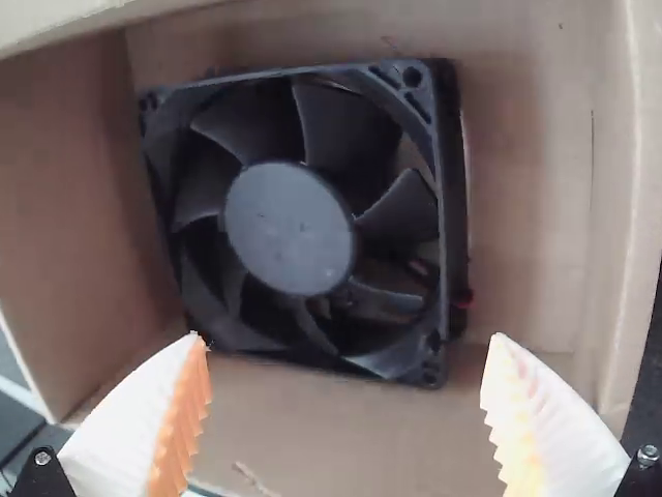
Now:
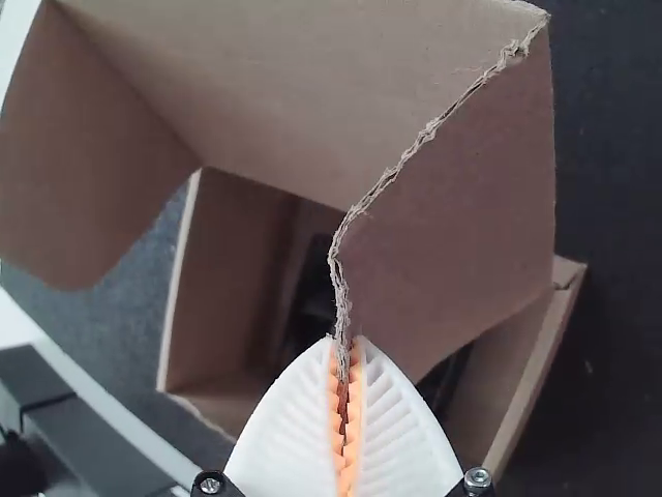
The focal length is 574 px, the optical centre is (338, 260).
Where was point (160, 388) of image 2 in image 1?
[48, 418]
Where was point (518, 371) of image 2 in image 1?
[562, 186]
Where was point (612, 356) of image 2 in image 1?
out of view
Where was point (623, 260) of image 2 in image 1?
out of view
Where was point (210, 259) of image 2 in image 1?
[20, 208]
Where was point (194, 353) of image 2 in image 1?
[68, 349]
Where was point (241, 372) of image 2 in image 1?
[157, 340]
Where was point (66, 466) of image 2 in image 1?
out of view
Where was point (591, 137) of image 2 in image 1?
out of view
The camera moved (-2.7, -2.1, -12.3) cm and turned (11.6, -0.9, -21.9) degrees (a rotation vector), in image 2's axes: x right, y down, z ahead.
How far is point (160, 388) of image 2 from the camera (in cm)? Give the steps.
In image 1: (48, 418)
Lens distortion: too large to triangulate
Estimated depth ≈ 28.7 cm
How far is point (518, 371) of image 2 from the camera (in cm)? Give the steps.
In image 1: (562, 186)
Lens distortion: too large to triangulate
Estimated depth ≈ 27.6 cm
